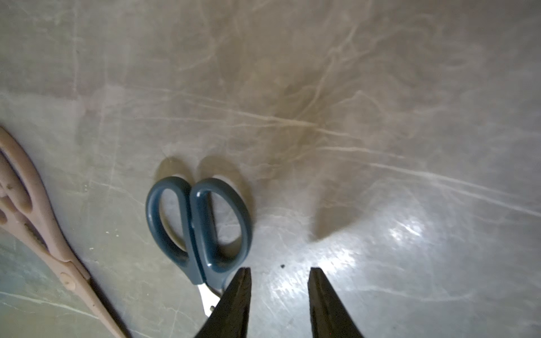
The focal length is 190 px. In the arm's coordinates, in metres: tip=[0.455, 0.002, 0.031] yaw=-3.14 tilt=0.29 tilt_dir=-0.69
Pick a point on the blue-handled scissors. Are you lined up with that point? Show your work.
Blue-handled scissors: at (205, 265)
Where the gripper would land: (287, 242)
Error right in the picture ~ -0.053 m
Error up in the picture ~ -0.018 m
Picture right, in the arm's axes = (cos(yaw), sin(yaw)) = (cos(-3.14), sin(-3.14)) = (-1.000, -0.002)
Picture up, in the arm's axes = (-sin(yaw), cos(yaw)) = (0.002, -1.000)
Move = error right * picture right + error up * picture up = -0.053 * (-1.000, -0.002) + (-0.018) * (0.002, -1.000) = (0.053, 0.018) m
Goal = tip + move = (0.455, 0.002) + (0.053, 0.018) = (0.508, 0.020) m
Distance to move = sqrt(0.053**2 + 0.018**2) = 0.056 m
Lined up (within 0.02 m)? 0.056 >= 0.02, so no
